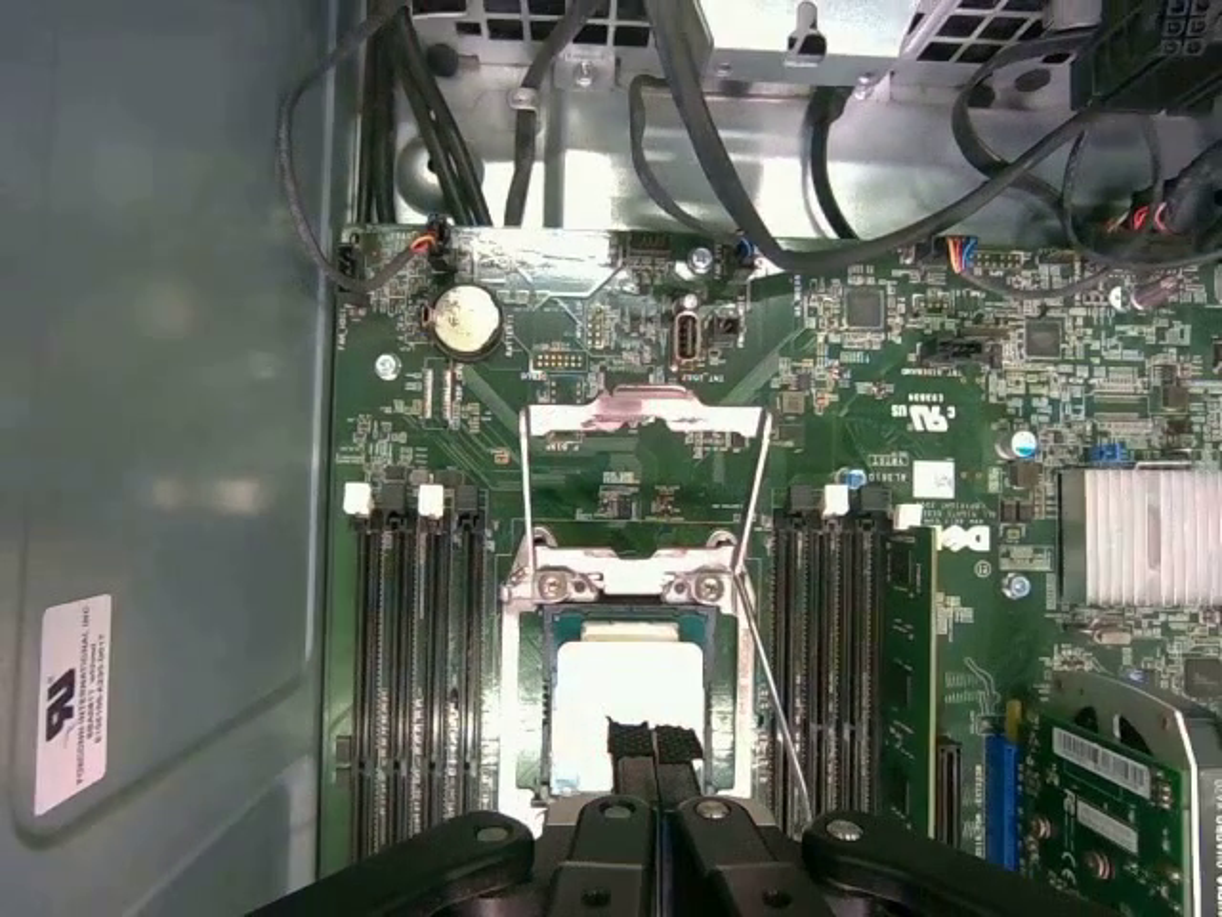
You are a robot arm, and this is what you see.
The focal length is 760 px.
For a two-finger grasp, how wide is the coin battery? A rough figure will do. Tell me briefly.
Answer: Maybe 23 millimeters.
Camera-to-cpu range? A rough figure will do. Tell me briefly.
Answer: It's roughly 221 millimeters from the lens.
